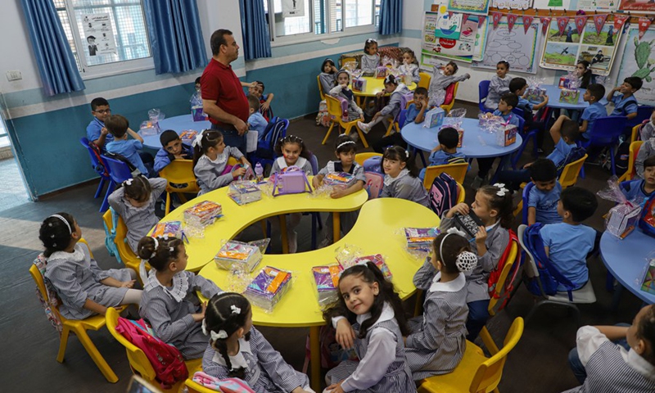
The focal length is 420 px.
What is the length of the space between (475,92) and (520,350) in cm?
686

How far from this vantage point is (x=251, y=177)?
12.8 feet

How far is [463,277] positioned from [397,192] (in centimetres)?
138

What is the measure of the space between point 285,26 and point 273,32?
17.1 inches

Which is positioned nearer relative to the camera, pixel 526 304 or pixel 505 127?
pixel 526 304

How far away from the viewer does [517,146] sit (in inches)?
180

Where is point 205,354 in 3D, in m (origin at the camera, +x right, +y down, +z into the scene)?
(-0.59, 0.76, 2.04)

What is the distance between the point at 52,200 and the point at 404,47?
25.1 feet

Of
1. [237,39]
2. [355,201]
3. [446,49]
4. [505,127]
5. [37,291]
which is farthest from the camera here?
[446,49]

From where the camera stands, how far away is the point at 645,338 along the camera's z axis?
5.59ft

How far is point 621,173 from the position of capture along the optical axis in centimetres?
559

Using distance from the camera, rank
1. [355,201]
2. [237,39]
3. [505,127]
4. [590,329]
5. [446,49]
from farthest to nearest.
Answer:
1. [446,49]
2. [237,39]
3. [505,127]
4. [355,201]
5. [590,329]

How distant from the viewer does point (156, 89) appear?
6.14 meters

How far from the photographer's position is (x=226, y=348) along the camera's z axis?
197 cm

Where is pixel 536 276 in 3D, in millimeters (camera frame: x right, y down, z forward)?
(1420, 542, 2873)

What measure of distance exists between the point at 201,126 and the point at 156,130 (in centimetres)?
52

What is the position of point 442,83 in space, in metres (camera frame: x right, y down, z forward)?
(1.85, -1.83, 6.82)

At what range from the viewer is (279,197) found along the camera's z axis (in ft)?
11.3

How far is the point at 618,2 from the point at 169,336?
7803mm

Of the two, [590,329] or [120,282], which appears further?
[120,282]

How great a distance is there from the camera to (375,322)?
2.07 m

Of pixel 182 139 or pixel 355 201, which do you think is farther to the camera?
pixel 182 139

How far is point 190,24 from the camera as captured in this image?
6.15 metres
